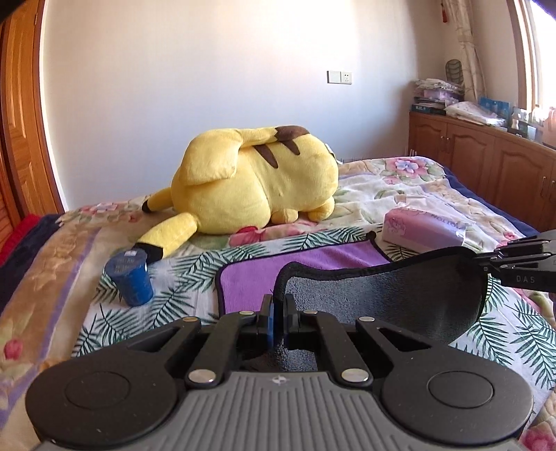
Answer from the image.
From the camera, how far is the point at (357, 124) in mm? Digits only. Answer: 1542
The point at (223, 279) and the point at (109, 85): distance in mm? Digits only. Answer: 1474
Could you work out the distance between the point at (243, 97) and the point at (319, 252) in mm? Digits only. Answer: 1252
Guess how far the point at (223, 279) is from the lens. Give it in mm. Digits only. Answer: 378
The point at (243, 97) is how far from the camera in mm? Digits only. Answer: 1316
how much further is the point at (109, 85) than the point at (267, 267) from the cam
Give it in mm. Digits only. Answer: 649
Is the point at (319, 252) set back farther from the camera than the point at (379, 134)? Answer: nope
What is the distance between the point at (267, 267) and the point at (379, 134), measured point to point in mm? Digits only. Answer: 1602
